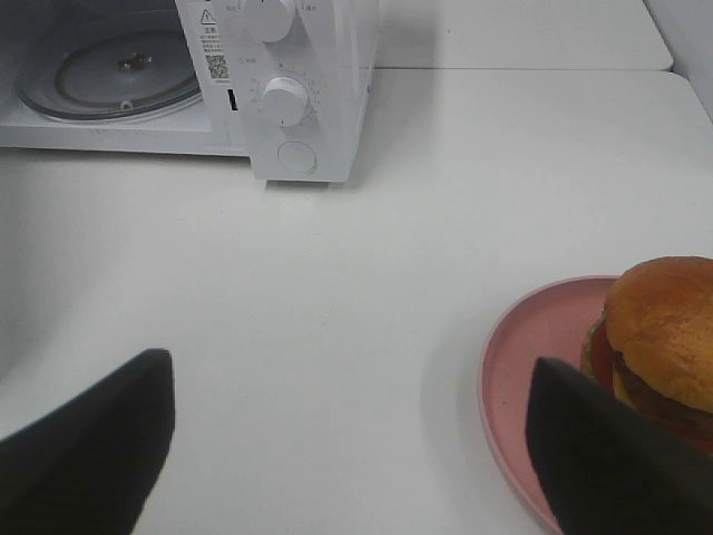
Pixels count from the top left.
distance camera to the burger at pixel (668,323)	25.1 centimetres
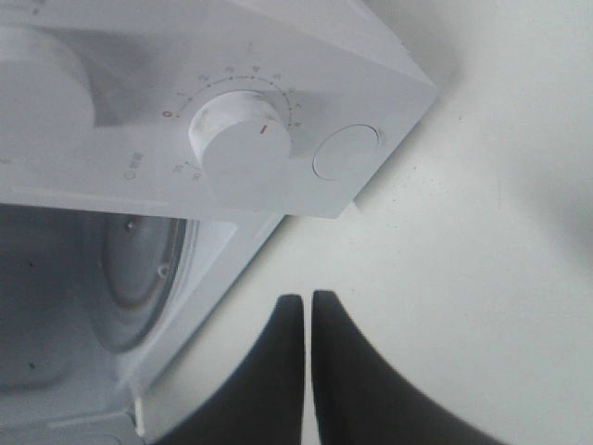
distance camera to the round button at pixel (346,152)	22.3 centimetres
